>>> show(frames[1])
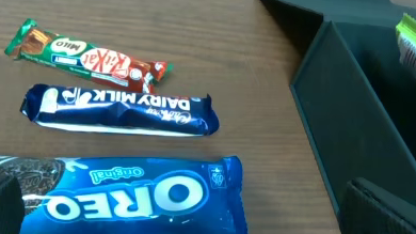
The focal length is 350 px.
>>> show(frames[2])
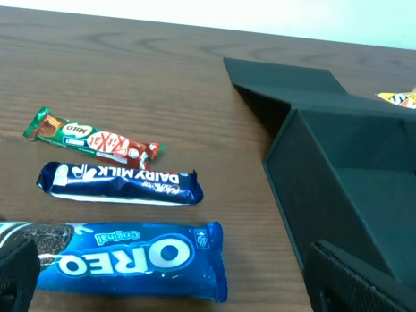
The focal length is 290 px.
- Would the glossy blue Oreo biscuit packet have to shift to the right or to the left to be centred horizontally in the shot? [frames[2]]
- Right.
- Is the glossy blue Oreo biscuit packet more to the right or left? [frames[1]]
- Left.
